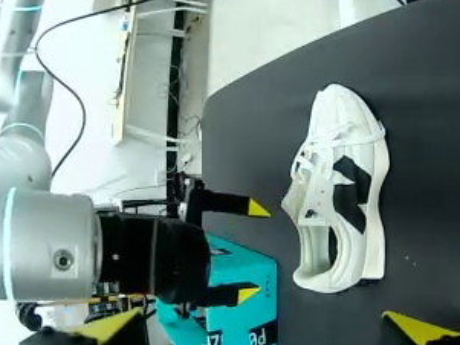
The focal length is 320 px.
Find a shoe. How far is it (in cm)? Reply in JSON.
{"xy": [341, 205], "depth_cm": 39.3}
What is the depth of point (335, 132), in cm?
41.2
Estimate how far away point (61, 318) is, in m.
2.54
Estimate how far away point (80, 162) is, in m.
2.83
